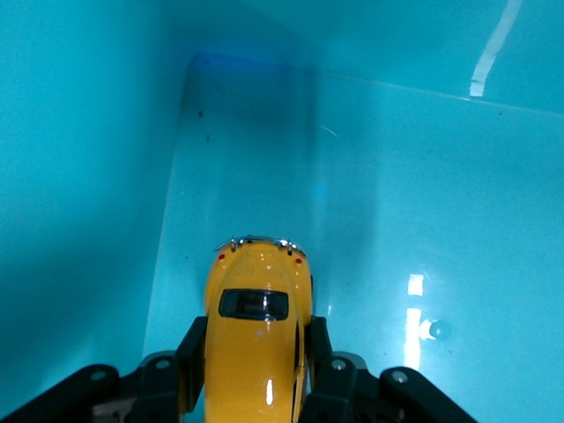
Input: Of point (270,332) and point (450,350), which is a longer way from the camera?
[1] point (450,350)
[2] point (270,332)
Output: [1]
Input: How far back from the lens is point (11,264)?
[1] 48 millimetres
[2] 22 millimetres
[3] 103 millimetres
[4] 10 millimetres
Output: [3]
Input: Identify the one closer to the camera: point (322,43) or point (196,301).
[1] point (196,301)
[2] point (322,43)
Output: [2]
Input: Depth of point (493,87) from the viewer?
[1] 154 millimetres
[2] 292 millimetres
Output: [1]
